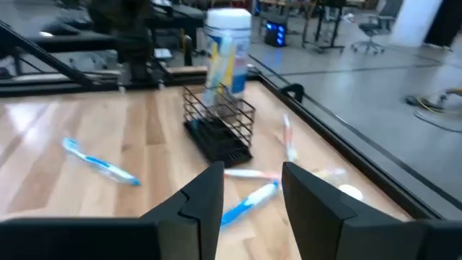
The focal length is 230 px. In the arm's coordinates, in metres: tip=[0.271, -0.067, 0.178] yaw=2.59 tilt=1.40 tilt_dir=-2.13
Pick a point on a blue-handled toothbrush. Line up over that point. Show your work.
Blue-handled toothbrush: at (111, 170)
Spot straight below the gripper: below the picture
Gap right in the picture ≈ -0.193 m
Gap up in the picture ≈ 0.202 m
Picture right, in the arm's axes = (cos(yaw), sin(yaw)) = (cos(2.59), sin(2.59)) = (-0.852, 0.524)
Picture up, in the arm's axes = (-sin(yaw), cos(yaw)) = (-0.524, -0.852)
Move = gap right × picture right + gap up × picture up = -0.193 × (-0.852, 0.524) + 0.202 × (-0.524, -0.852) = (0.059, -0.273) m
Goal = tip + move = (0.271, -0.067) + (0.059, -0.273) = (0.330, -0.340) m
Length of the move = √(0.059² + (-0.273)²) = 0.279 m
Lined up before the move (within 0.02 m)? 0.279 ≥ 0.02, so no
